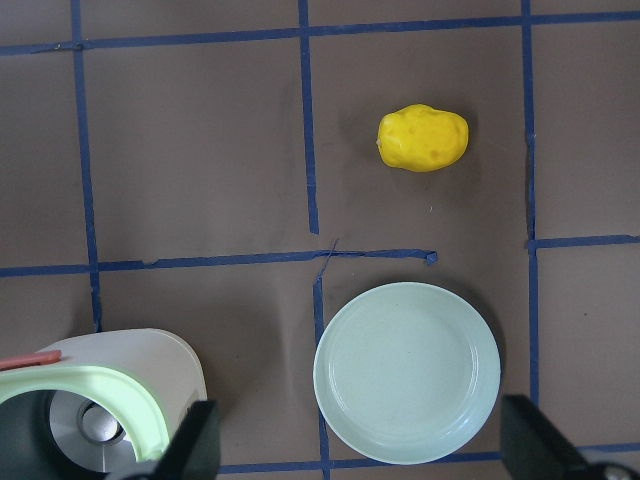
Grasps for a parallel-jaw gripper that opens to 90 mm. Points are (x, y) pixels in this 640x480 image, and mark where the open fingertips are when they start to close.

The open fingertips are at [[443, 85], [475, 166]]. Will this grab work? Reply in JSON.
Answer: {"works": false, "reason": "slips"}

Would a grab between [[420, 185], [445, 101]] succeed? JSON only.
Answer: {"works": true}

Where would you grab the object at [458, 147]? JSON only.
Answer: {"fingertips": [[409, 181], [430, 99]]}

